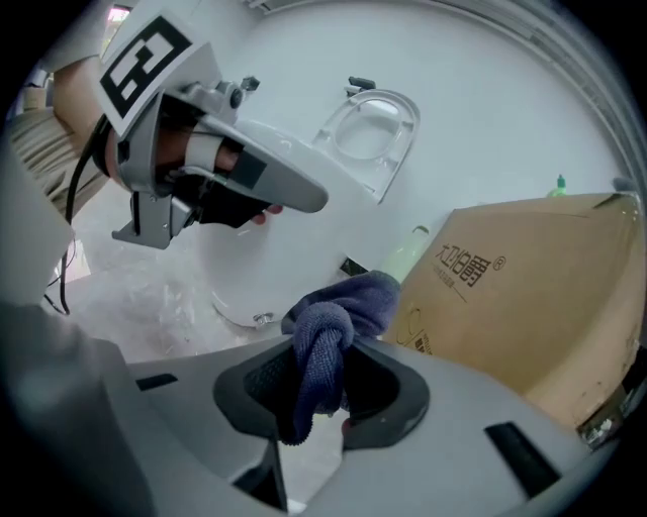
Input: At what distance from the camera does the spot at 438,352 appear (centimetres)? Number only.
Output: 25.0
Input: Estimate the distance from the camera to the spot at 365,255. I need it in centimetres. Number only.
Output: 88.4
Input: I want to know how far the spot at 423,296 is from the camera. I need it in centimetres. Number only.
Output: 46.8
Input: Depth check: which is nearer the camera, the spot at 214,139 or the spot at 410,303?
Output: spot at 214,139
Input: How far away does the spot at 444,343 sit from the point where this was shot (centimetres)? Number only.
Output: 25.0
